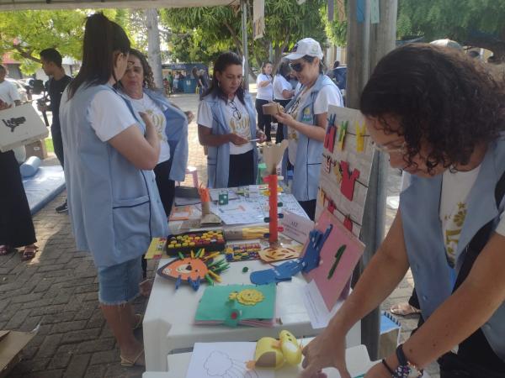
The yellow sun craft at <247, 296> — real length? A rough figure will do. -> 14cm
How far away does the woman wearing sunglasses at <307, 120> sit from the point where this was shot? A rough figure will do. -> 304cm
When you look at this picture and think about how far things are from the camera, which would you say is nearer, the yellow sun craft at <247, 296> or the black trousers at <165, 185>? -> The yellow sun craft
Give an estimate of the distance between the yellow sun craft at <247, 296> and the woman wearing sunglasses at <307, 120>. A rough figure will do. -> 137cm
